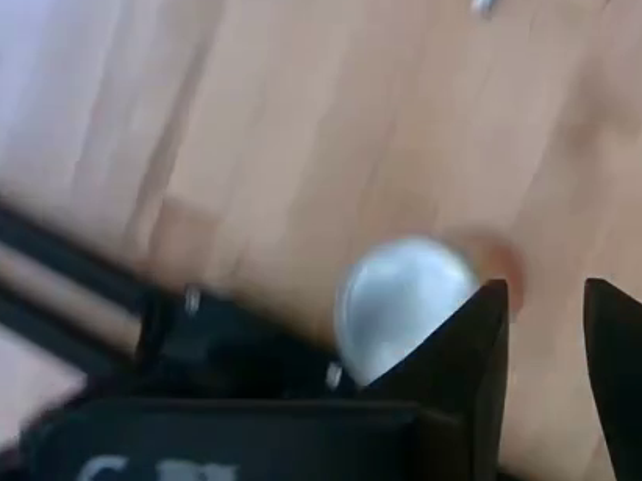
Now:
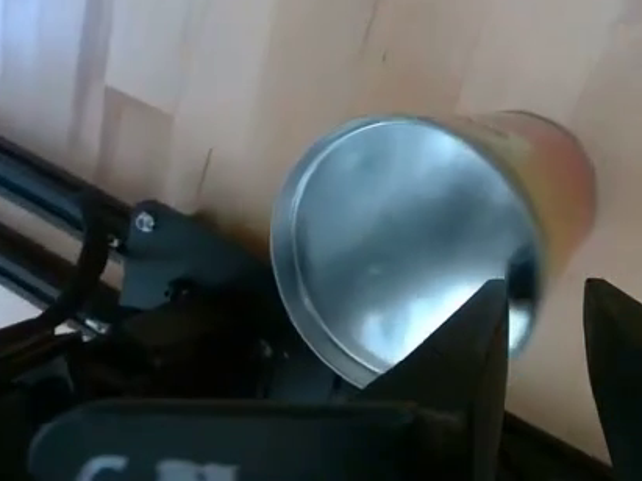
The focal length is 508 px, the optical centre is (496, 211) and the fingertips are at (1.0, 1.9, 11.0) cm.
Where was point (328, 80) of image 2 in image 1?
[344, 204]
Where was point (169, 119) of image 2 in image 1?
[215, 227]
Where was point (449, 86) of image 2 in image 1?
[428, 212]
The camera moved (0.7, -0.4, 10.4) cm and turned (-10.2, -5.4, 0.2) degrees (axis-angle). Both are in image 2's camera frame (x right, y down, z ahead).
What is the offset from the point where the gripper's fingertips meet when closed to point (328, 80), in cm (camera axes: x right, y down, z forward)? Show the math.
In image 1: (344, 204)
Lens distortion: small
With the camera's turn undone = (344, 204) rotated by (10.2, 5.4, -0.2) degrees = (393, 114)
Disparity in x = 393 - 328 = 65 px
Pixels from centre = 393 - 496 = -103 px
Depth = (focal length × move right - pixels from centre × move ahead) / disparity = (508 × 0.7 - (-103) × 10.4) / 65 = (355.6 - (-1071.2)) / 65 = 1426.8 / 65 = 22.0 cm
Right of the camera = (x - centre x) × depth / focal length = (328 - 496) × 22.0 / 508 = -7.3 cm
Down from the camera = (y - centre y) × depth / focal length = (80 - 211) × 22.0 / 508 = -5.7 cm
From the fingertips = (right, down, depth) - fingertips = (-7.3, -5.7, 22.0) - (1.0, 1.9, 11.0) = (-8.3, -7.6, 11.0) cm
Between the fingers? no
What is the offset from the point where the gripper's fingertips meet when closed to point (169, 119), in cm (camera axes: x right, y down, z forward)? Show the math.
In image 1: (215, 227)
Lens distortion: small
With the camera's turn undone = (215, 227) rotated by (10.2, 5.4, -0.2) degrees = (272, 138)
Disparity in x = 272 - 169 = 103 px
Pixels from centre = 272 - 496 = -224 px
Depth = (focal length × move right - pixels from centre × move ahead) / disparity = (508 × 0.7 - (-224) × 10.4) / 103 = (355.6 - (-2329.6)) / 103 = 2685.2 / 103 = 26.1 cm
Right of the camera ≈ -17.0 cm
Down from the camera ≈ -4.8 cm
From the fingertips = (right, down, depth) - fingertips = (-17.0, -4.8, 26.1) - (1.0, 1.9, 11.0) = (-18.0, -6.7, 15.1) cm
Between the fingers? no
